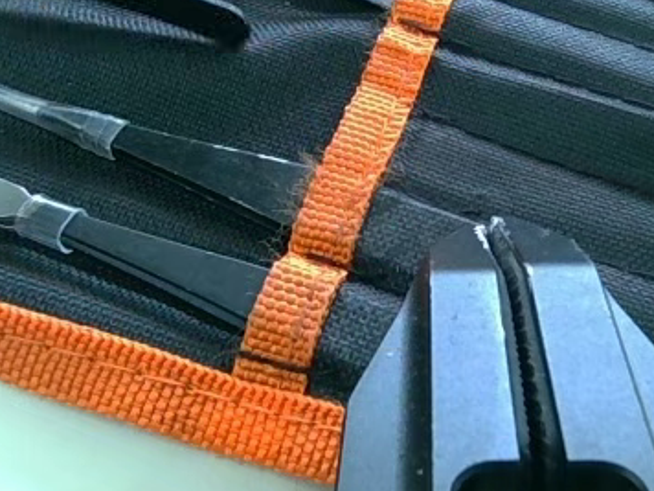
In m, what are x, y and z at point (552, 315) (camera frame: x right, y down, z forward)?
(0.022, 0.007, 0.068)

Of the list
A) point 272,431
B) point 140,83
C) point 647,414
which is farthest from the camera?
point 140,83

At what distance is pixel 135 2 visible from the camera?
0.425 feet

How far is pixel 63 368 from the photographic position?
0.103m

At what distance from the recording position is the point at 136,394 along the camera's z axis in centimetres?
10.2

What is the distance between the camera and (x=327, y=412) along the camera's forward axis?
0.100 metres

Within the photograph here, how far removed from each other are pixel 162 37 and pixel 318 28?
0.090ft

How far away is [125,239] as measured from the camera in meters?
0.110

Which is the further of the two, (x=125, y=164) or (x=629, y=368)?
(x=125, y=164)

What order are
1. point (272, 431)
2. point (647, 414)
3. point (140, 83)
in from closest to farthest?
point (647, 414) → point (272, 431) → point (140, 83)

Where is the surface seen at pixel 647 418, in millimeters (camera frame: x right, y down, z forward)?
(28, 15, 60)

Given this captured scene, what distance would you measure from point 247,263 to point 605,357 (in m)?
0.058

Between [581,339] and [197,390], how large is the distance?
0.183 feet

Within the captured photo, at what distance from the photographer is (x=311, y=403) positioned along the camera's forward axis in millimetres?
100

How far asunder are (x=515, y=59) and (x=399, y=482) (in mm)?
91

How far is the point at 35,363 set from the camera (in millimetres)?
104

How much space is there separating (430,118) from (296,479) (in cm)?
6.2

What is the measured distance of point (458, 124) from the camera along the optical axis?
12.1 cm

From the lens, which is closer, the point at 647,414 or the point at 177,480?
the point at 647,414

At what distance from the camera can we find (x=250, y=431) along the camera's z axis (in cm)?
10.0

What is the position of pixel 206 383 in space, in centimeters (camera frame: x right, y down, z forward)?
(-1.6, 1.9, 10.2)

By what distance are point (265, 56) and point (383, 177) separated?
3.2 centimetres

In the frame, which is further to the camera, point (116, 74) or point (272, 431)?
point (116, 74)
